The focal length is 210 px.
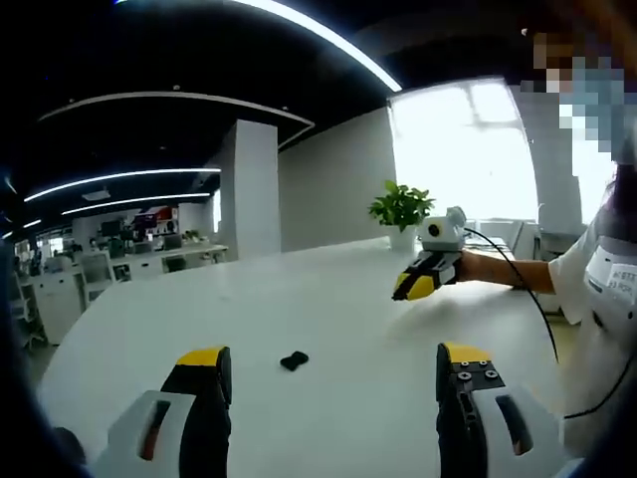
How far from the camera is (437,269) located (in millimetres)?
307

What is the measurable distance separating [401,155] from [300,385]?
2.756 metres

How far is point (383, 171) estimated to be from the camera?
2.546 meters

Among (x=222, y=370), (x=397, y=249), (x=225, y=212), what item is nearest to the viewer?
(x=222, y=370)

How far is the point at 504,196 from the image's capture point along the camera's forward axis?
161.6cm

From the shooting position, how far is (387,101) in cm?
227.1

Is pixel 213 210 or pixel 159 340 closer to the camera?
pixel 159 340

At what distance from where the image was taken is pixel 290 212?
13.046 ft

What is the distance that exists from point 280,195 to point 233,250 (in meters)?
1.766

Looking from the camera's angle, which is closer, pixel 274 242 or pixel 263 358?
pixel 263 358

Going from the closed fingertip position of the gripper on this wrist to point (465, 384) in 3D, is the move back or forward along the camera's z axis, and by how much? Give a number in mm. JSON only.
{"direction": "back", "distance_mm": 66}

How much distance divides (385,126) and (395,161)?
52.9 centimetres

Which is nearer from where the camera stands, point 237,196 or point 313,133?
point 237,196

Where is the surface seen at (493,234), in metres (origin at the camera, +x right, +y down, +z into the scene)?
(1.716, -0.176, 1.701)

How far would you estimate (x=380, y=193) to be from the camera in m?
2.629

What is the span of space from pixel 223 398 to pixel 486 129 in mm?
2747

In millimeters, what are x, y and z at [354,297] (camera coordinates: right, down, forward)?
(57, 97, 440)

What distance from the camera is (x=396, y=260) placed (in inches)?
31.56

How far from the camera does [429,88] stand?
1853 mm

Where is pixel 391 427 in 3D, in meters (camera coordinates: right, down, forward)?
(0.050, 0.140, 0.119)

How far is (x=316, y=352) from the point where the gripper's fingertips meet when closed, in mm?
143

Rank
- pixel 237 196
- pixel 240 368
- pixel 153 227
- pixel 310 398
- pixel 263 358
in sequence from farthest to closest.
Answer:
pixel 153 227 → pixel 237 196 → pixel 263 358 → pixel 240 368 → pixel 310 398

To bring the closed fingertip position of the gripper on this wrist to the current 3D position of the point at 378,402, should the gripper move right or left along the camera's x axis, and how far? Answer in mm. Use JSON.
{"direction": "right", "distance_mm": 48}

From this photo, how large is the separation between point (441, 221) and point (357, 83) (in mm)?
2644

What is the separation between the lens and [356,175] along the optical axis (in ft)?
9.324

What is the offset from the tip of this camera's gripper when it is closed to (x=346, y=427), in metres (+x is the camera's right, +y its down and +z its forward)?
(0.018, 0.090, 0.001)

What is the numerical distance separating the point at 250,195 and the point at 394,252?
96.25 inches
